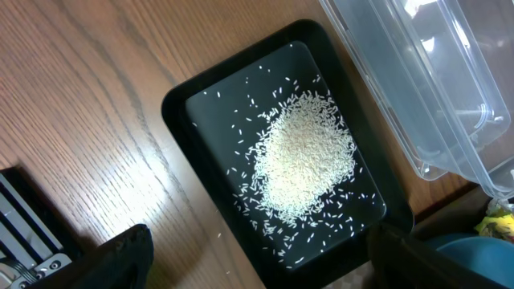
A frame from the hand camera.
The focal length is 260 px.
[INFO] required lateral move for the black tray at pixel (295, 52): right
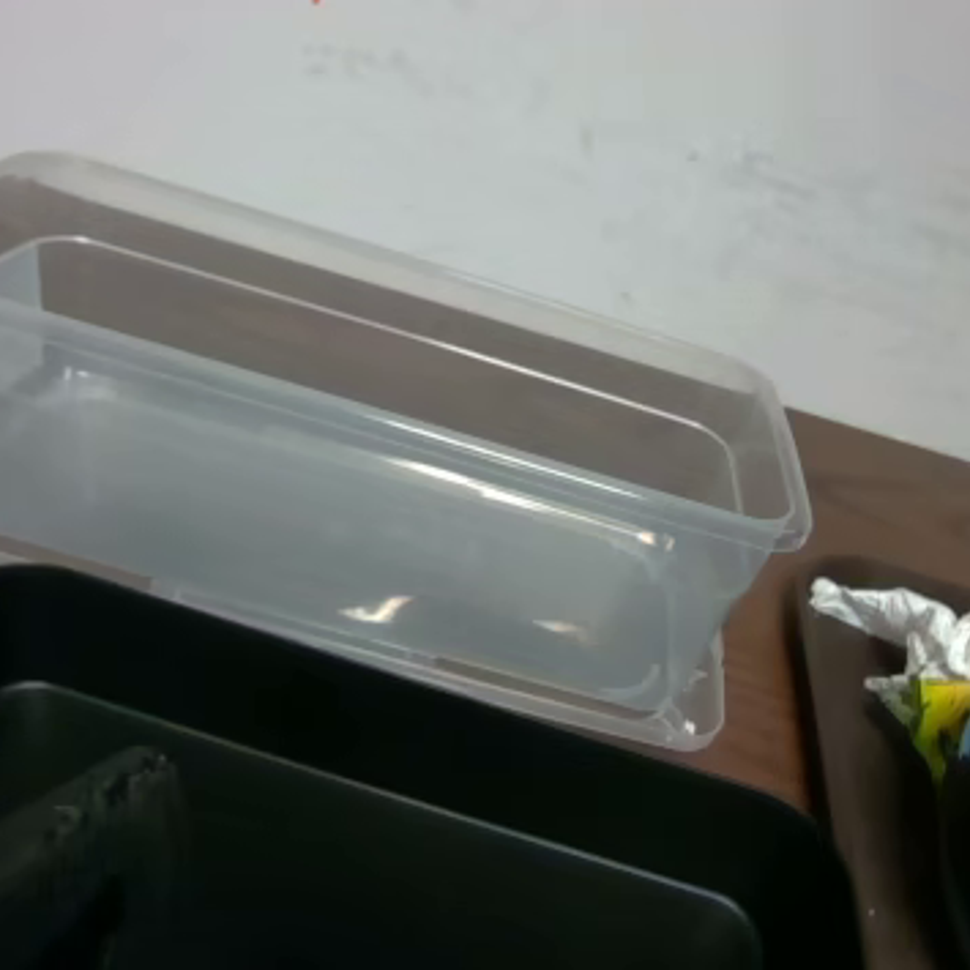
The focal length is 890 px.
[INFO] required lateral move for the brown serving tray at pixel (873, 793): right
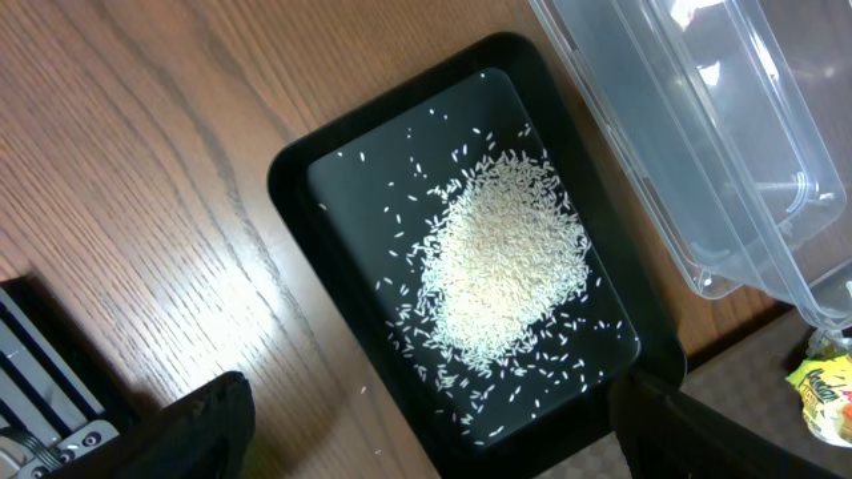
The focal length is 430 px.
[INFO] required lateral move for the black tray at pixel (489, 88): right
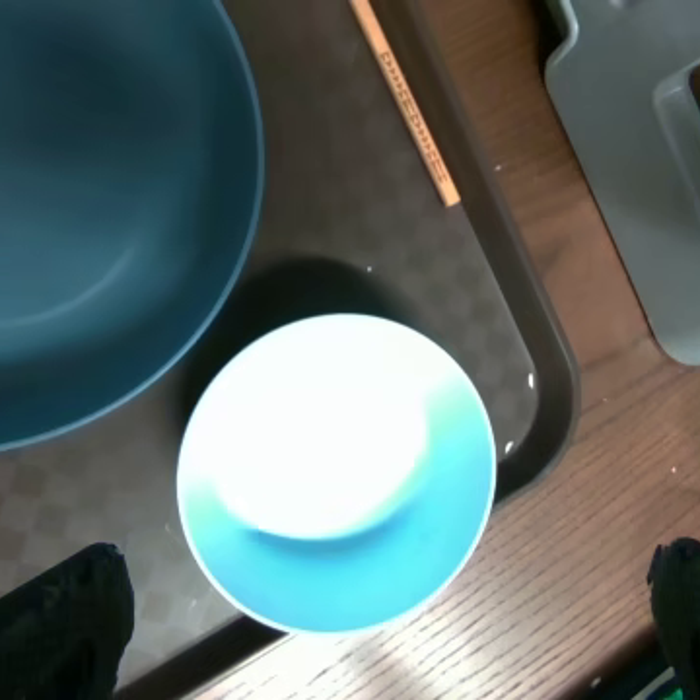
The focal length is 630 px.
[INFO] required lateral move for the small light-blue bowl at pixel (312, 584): left
